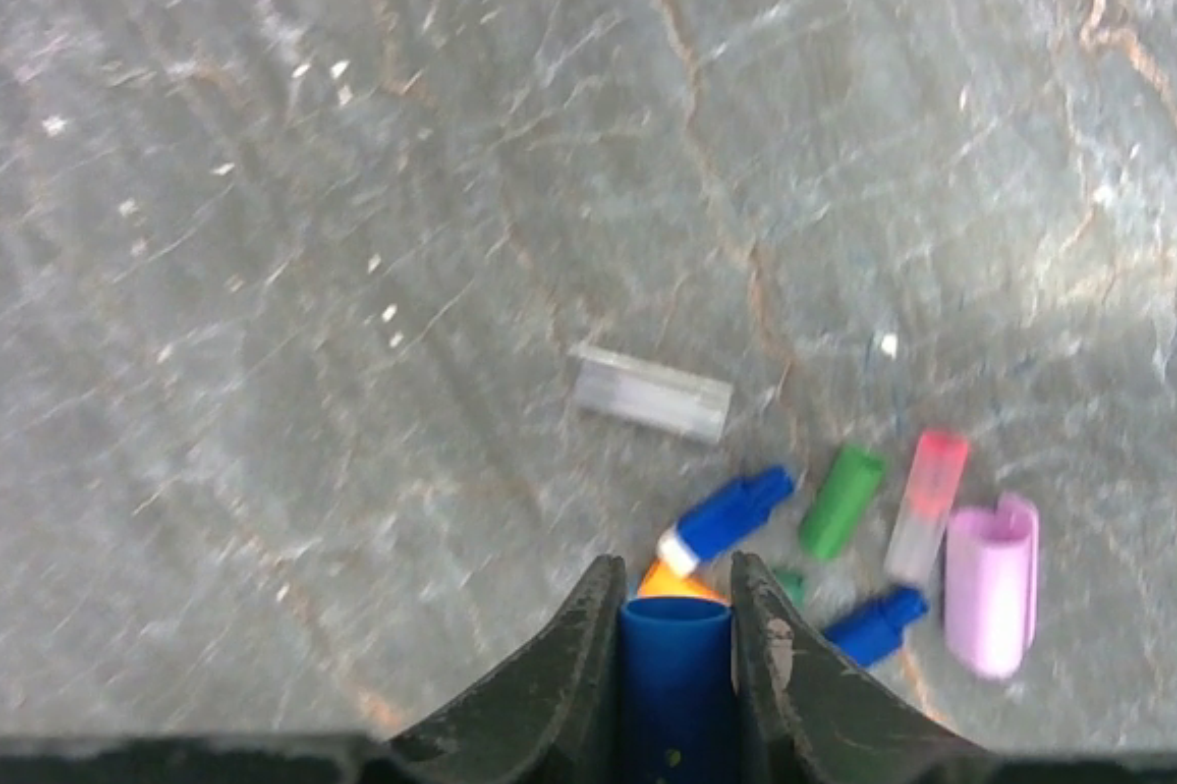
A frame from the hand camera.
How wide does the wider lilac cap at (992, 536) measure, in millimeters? 22
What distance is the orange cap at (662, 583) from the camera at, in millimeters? 126
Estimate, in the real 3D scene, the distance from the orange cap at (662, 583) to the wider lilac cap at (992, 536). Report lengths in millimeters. 122
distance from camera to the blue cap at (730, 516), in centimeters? 23.1
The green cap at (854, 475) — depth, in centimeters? 22.6
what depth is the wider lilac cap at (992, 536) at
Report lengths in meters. 0.219
